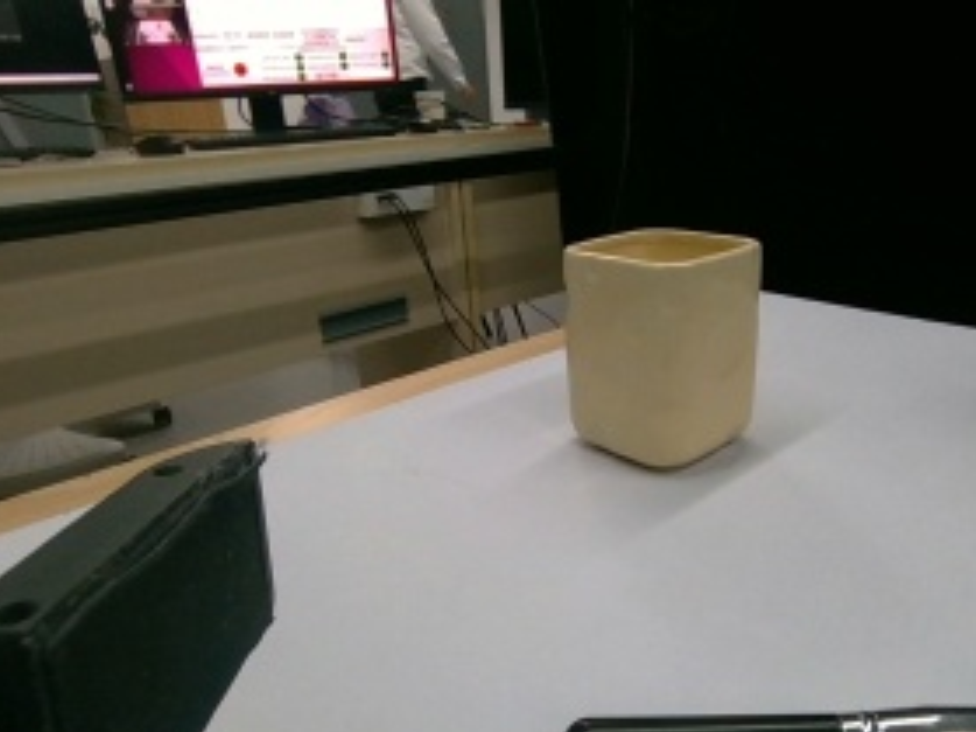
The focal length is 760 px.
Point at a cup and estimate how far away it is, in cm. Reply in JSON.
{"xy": [659, 281], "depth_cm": 35.5}
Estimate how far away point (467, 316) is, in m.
1.79
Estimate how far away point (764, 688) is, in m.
0.25
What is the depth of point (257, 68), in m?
1.66
